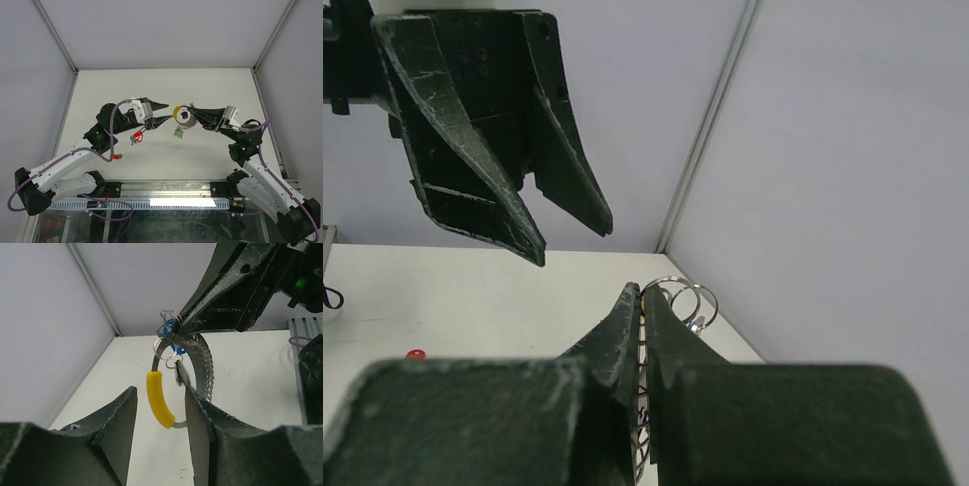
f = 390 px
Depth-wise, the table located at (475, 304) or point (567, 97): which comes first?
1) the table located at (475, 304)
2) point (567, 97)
2)
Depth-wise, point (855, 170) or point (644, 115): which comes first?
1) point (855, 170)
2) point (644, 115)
1)
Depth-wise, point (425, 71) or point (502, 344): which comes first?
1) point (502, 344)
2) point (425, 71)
2)
